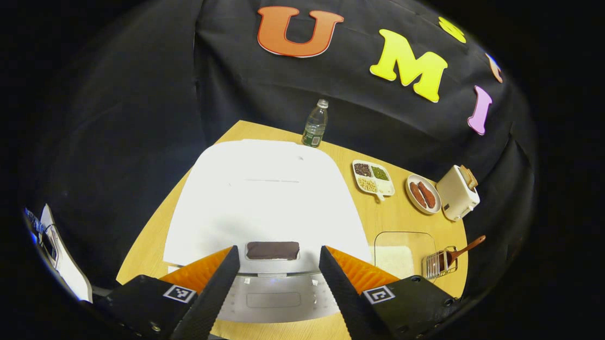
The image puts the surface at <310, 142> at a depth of 20 in.
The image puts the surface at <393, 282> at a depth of 3 in.
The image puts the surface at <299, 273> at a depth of 5 in.
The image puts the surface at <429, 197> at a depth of 20 in.
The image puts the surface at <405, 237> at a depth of 15 in.
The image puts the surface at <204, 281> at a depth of 3 in.
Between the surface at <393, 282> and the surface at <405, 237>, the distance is 16 in.
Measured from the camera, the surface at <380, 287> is 3 in away.
